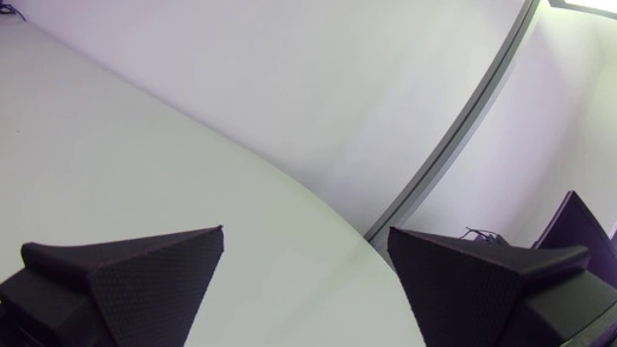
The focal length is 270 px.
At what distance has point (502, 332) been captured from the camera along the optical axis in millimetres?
42

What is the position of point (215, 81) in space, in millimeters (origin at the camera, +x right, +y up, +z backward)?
(-261, 257, -700)

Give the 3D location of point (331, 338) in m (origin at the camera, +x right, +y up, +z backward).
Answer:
(0.033, -0.243, -0.346)

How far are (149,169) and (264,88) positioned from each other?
42.6cm

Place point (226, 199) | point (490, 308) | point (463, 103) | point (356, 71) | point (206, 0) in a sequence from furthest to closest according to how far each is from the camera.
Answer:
point (463, 103) > point (356, 71) > point (206, 0) > point (226, 199) > point (490, 308)

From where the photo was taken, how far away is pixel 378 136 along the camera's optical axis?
87.2cm

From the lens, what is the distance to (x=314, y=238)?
58.9 cm

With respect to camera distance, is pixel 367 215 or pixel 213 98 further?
pixel 367 215

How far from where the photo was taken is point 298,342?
0.31 metres

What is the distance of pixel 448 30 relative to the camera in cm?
74.1

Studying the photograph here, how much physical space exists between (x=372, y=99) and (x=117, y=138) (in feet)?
2.32

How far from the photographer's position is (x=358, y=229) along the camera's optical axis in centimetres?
103.9

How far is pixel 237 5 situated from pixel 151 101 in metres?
0.35

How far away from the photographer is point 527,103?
947mm

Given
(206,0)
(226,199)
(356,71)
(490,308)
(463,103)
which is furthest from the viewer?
(463,103)

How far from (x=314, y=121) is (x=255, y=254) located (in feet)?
1.63

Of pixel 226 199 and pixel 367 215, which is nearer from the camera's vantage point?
pixel 226 199

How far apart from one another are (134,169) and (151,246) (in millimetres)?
409

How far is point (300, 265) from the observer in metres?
0.47

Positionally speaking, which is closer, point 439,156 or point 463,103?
point 439,156

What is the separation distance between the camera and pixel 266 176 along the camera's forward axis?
0.72m

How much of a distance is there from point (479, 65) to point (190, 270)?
1097mm

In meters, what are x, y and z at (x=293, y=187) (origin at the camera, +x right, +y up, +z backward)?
(-0.044, -0.039, -0.770)
